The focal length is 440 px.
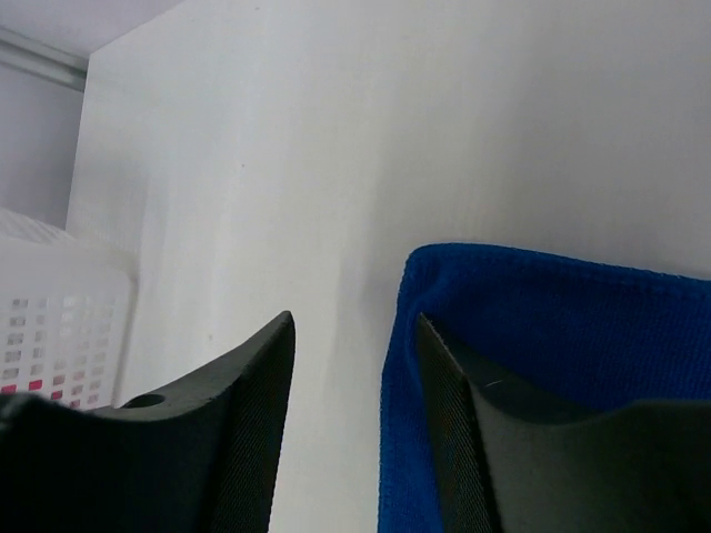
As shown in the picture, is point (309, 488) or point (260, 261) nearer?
point (309, 488)

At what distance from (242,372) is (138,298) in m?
0.27

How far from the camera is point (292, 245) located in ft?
0.73

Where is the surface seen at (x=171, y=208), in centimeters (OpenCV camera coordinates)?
(-13.1, -3.8, 30.9)

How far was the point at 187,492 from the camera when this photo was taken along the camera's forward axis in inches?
2.43

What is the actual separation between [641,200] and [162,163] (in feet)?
1.00

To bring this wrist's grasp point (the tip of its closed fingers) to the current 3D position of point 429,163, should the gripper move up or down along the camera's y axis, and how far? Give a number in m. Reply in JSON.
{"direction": "up", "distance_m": 0.056}

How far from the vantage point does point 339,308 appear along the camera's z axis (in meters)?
0.20

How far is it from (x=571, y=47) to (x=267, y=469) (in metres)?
0.15

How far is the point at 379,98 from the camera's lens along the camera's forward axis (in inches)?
7.67

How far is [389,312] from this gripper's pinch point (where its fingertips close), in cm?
3.4

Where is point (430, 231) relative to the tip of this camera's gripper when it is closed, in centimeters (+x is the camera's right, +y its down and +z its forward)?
(3.0, -2.9, 2.2)

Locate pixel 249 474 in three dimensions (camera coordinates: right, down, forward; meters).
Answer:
(-0.021, 0.042, 0.086)

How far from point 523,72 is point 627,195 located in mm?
57

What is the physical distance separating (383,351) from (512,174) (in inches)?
3.33

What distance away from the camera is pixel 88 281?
11.38 inches

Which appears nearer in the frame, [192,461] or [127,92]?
[192,461]

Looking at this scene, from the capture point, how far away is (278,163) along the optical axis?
0.778ft

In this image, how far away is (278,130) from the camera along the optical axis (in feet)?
0.79

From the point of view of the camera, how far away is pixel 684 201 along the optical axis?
118mm

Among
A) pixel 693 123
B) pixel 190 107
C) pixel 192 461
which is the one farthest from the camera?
pixel 190 107

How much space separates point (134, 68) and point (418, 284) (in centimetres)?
35.6

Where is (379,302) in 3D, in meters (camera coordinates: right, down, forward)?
(0.010, 0.017, 0.184)

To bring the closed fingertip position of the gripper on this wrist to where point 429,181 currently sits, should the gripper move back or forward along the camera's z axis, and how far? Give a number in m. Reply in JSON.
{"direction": "forward", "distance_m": 0.024}

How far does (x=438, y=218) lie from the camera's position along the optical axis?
0.17 metres

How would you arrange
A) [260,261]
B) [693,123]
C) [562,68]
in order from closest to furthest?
[693,123] → [562,68] → [260,261]

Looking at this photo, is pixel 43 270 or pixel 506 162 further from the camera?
pixel 43 270
